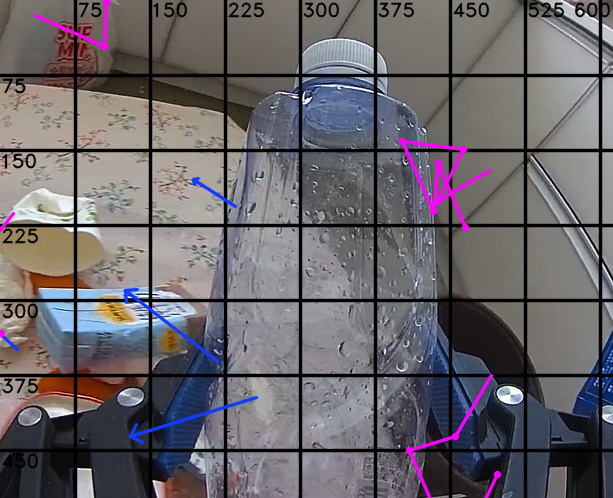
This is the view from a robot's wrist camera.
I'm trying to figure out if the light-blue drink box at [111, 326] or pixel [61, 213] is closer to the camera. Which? It looks like the light-blue drink box at [111, 326] is nearer.
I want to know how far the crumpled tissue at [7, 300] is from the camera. 22.7 centimeters or so.
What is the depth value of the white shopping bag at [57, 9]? The depth is 50.5 centimeters.
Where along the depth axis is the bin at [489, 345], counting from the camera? 46.8 centimeters.
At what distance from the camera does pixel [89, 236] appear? It's about 24.8 centimeters away.
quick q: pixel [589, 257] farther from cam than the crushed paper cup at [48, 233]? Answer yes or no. yes
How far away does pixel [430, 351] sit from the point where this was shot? Maybe 9.6 centimeters.
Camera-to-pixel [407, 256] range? Approximately 10.4 centimeters.
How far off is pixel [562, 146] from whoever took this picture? The camera is 63.1 centimeters from pixel [562, 146].
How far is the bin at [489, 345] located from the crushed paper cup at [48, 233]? Just about 53.4 centimeters.
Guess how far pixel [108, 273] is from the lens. Depth: 29.2 centimeters.
